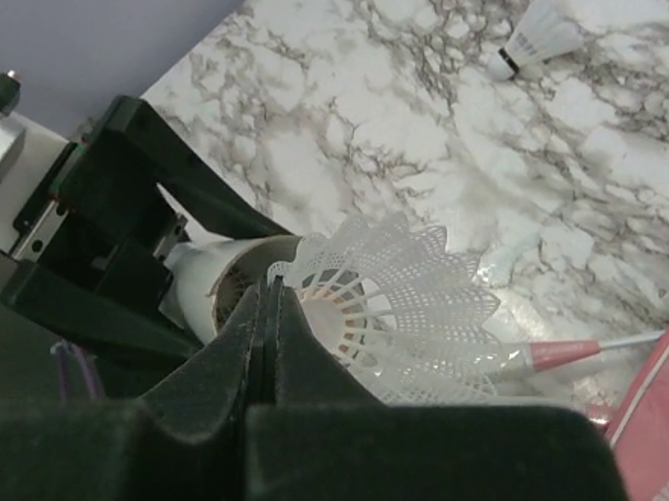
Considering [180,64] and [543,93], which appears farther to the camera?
[180,64]

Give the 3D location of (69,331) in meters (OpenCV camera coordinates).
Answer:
(-0.118, 0.036, 0.260)

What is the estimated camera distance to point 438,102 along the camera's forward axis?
1.935 ft

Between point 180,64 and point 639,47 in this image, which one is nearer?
point 639,47

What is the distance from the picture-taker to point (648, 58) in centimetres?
52.0

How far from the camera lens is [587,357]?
1.385ft

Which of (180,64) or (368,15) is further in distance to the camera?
(180,64)

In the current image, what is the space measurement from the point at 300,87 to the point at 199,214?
0.393 metres

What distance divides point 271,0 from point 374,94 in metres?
0.243

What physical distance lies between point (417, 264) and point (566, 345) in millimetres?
274

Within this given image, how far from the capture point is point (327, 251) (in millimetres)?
191

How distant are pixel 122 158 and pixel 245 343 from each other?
0.700 ft

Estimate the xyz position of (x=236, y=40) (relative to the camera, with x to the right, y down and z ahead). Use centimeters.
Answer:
(-12.8, -27.4, 75.6)

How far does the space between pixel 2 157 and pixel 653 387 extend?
0.386 meters

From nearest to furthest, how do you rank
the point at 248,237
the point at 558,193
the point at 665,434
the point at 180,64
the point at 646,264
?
the point at 248,237 < the point at 665,434 < the point at 646,264 < the point at 558,193 < the point at 180,64

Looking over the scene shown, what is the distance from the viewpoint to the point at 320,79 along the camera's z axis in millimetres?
667

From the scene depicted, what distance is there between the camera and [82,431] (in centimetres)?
3.3

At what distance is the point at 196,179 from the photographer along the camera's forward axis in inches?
11.73

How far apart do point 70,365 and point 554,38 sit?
58.5 cm

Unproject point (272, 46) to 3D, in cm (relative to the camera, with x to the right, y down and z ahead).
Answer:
(-7.6, -25.3, 72.1)

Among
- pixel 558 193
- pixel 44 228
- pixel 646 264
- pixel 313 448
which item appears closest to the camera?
pixel 313 448

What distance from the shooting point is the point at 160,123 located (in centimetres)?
28.3

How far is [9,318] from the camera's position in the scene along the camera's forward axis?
70.7 cm
